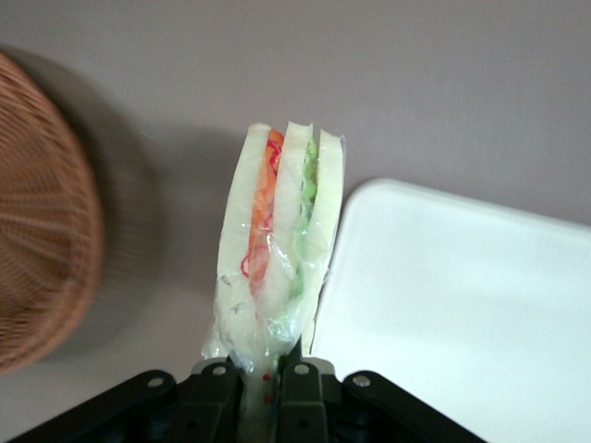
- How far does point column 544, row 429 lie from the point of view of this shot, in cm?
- 38.0 cm
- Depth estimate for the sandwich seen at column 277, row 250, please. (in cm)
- 14.7 cm
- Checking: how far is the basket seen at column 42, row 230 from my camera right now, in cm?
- 31.5 cm
